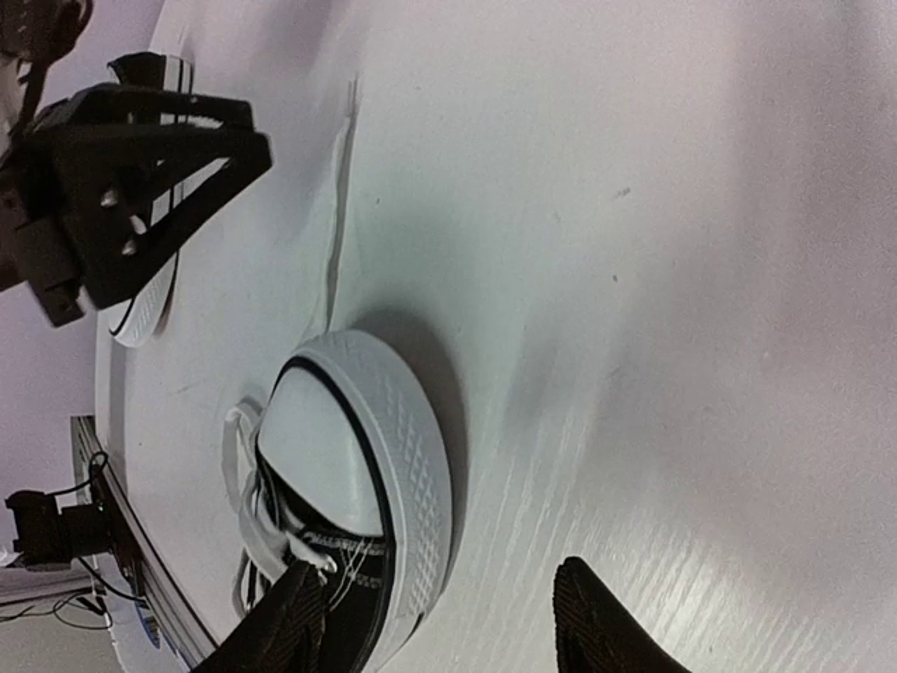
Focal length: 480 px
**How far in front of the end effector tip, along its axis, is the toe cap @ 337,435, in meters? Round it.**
That'd be 0.05 meters.

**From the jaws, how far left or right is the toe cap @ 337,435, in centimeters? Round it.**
Roughly 3 centimeters to the left for the toe cap @ 337,435.

